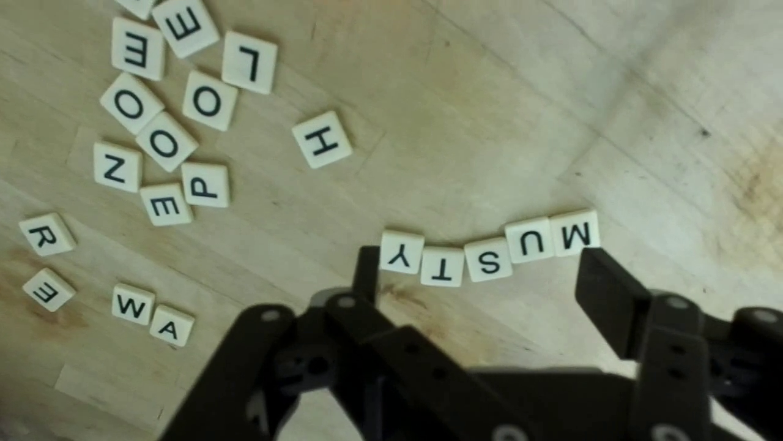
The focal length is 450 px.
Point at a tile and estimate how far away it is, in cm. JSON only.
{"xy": [319, 133], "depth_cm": 17.9}
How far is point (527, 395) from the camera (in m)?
0.088
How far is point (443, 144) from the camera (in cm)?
18.1
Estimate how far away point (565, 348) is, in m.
0.222
